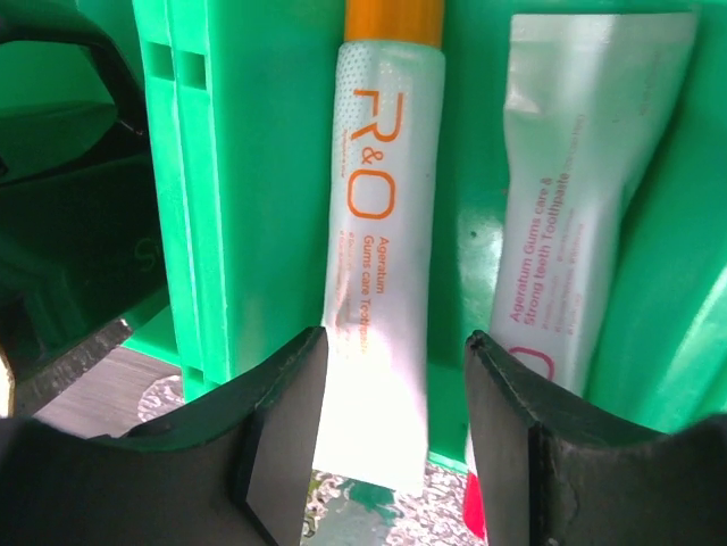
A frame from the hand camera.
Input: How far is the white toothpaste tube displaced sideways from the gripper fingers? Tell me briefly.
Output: That's 0.3cm left.
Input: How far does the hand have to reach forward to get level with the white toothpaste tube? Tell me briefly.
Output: 1.5cm along the approach axis.
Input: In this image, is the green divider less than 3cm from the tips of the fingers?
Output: No
